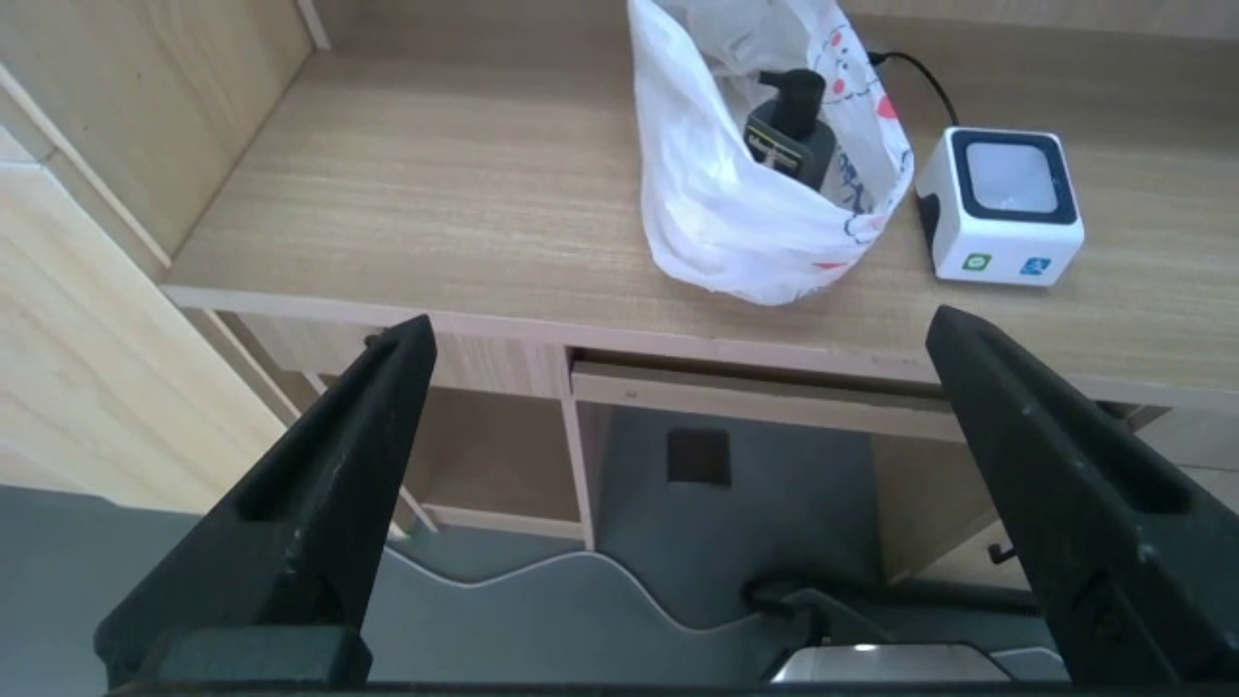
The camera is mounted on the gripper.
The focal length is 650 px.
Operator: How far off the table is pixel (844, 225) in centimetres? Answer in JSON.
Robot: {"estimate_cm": 8.5}
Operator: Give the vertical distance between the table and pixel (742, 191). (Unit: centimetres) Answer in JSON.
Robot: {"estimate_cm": 10.5}
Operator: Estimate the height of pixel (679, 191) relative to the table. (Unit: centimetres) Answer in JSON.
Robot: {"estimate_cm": 7.9}
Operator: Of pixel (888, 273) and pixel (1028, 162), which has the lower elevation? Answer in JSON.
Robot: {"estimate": "pixel (888, 273)"}
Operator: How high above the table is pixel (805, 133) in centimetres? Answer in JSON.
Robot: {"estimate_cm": 10.0}
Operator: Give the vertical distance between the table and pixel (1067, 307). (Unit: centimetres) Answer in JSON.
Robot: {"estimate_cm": 0.0}
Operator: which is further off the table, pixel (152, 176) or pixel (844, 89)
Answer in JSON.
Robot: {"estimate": "pixel (844, 89)"}
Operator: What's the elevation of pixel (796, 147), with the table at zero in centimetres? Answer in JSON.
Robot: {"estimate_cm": 9.2}
